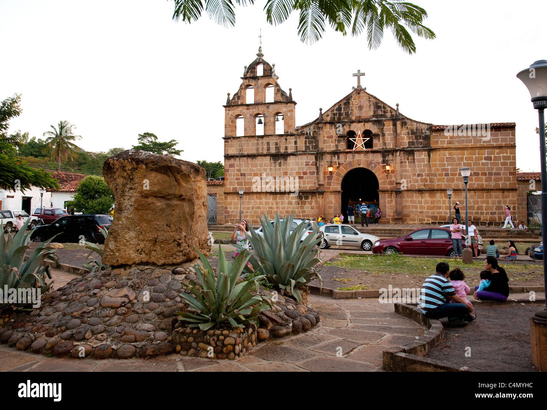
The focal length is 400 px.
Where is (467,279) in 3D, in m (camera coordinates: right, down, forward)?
(4.54, 1.75, 9.35)

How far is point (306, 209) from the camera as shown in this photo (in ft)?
84.9

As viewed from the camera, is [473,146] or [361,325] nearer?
[361,325]

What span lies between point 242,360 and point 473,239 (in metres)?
13.2

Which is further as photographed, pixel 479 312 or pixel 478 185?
pixel 478 185

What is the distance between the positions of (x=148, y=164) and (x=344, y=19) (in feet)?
9.84

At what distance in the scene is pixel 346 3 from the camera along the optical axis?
3.45 m

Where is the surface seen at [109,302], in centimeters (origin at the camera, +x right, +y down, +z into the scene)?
(-190, 113, 467)

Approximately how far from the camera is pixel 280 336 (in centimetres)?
482

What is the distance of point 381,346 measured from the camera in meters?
4.61

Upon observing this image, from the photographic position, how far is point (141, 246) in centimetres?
523

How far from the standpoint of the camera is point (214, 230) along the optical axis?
25847 millimetres

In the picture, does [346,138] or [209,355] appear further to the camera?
[346,138]

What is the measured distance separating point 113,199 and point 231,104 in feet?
55.2

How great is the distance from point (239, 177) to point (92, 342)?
906 inches

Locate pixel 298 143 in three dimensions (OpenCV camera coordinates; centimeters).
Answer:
(164, -403, 2605)

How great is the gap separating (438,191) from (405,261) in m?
13.1

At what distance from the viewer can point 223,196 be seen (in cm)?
2742

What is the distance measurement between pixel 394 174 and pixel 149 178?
21698mm

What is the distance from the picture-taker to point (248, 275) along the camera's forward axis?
591cm

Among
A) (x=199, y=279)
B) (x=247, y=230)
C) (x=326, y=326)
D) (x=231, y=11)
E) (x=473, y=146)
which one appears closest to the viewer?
(x=231, y=11)

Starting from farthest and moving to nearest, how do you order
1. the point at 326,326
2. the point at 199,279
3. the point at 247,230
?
the point at 247,230 → the point at 326,326 → the point at 199,279

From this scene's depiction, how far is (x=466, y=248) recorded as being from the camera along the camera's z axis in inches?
504
